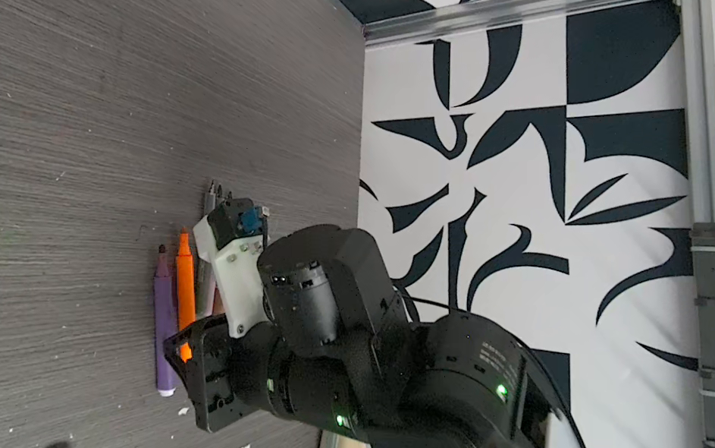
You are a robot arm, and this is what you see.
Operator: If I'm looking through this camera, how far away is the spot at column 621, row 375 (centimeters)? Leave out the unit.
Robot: 74.6
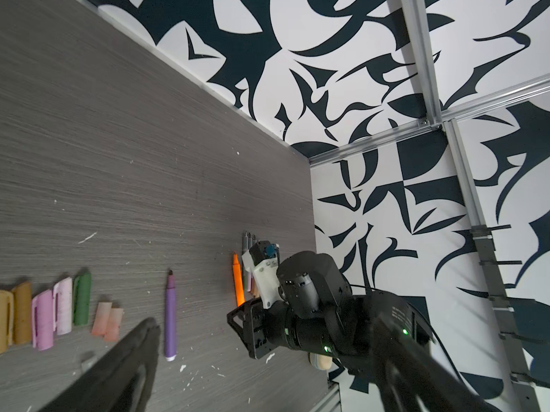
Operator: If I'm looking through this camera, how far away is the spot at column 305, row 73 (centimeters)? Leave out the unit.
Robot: 56.9
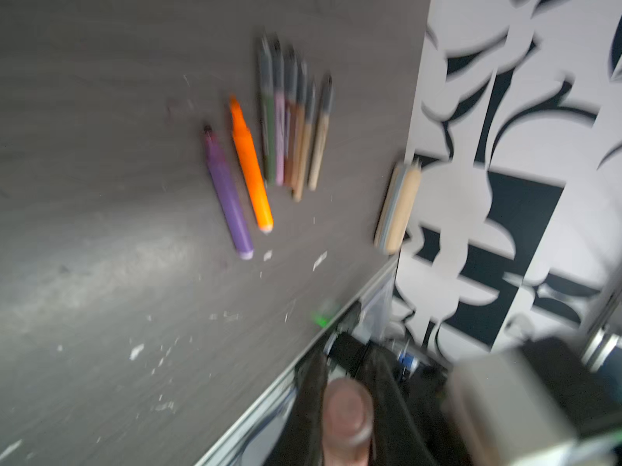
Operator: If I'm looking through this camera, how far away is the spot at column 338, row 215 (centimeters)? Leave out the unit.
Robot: 40.8
